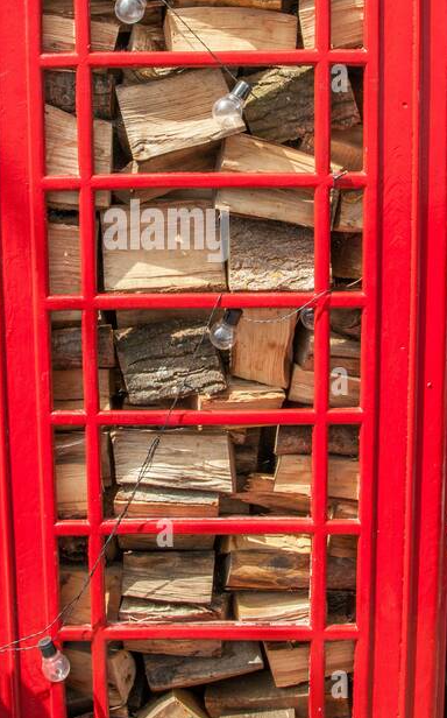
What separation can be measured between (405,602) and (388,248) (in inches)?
36.4

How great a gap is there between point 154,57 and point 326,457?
1081mm

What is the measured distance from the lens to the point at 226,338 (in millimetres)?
2768

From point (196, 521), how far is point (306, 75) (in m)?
1.15

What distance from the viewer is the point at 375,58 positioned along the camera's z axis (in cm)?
266

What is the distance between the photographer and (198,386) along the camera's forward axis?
285 centimetres

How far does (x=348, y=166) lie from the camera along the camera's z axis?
109 inches

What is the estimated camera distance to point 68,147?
2.70 m

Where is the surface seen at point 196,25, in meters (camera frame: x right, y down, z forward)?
(-0.07, -0.80, 2.68)

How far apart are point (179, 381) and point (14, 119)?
765mm

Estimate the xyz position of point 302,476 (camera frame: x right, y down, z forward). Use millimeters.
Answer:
(200, 298, 2940)

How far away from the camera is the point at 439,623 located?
3048mm

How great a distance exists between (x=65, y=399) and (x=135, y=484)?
11.1 inches

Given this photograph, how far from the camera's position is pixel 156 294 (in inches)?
109

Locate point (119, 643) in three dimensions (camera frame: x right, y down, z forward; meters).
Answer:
(-0.28, 0.76, 3.06)

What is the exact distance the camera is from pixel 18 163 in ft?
8.81

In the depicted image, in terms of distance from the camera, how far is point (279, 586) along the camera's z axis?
9.90 feet

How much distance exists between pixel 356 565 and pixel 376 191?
98 cm
